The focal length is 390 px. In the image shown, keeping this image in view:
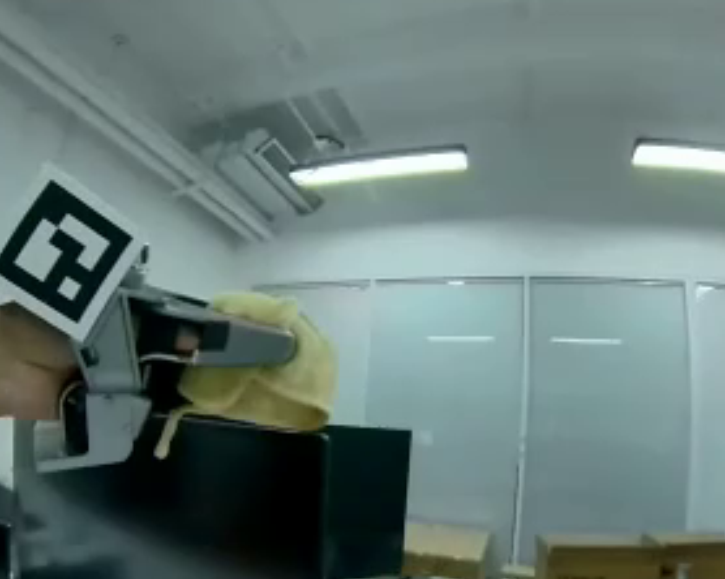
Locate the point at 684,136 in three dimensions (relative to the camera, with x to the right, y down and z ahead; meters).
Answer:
(2.500, -1.377, 2.573)

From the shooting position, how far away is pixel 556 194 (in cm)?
285.4

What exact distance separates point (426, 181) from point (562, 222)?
3.772 feet

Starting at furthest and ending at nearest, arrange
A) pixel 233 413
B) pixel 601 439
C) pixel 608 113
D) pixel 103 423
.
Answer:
1. pixel 608 113
2. pixel 601 439
3. pixel 233 413
4. pixel 103 423

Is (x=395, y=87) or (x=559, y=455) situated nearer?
(x=559, y=455)

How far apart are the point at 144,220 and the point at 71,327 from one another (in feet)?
10.171

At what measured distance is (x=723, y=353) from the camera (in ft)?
6.695

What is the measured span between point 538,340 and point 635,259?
95.6 centimetres

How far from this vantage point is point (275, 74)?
2.805 meters

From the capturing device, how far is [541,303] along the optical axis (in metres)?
2.633

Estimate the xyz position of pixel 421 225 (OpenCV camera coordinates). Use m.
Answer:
(0.461, -0.520, 3.183)

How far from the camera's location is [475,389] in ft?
8.496

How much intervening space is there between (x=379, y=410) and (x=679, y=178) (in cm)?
297.7

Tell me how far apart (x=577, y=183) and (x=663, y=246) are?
2.653 ft

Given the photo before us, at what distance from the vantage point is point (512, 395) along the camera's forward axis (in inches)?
97.75

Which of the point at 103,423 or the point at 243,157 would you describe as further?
the point at 243,157

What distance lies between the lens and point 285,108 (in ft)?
10.276

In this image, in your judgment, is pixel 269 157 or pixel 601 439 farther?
pixel 269 157

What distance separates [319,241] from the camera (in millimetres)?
3488

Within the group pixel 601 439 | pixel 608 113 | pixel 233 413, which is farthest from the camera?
pixel 608 113

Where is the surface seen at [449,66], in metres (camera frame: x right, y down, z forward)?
(0.523, -1.467, 2.457)

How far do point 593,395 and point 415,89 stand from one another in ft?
8.373

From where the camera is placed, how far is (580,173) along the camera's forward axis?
283.7 centimetres
